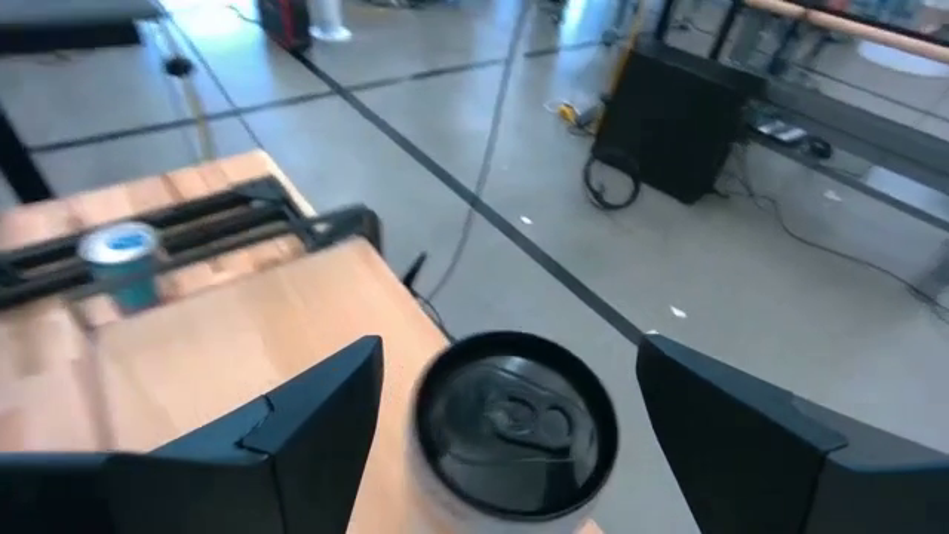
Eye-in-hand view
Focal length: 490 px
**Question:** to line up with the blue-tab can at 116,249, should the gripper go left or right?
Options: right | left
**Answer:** left

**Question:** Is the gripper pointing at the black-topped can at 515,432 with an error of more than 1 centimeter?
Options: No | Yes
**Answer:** Yes

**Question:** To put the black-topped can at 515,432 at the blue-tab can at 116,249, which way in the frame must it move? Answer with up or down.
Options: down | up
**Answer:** up

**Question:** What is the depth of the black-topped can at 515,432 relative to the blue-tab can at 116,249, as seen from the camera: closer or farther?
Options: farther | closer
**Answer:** closer

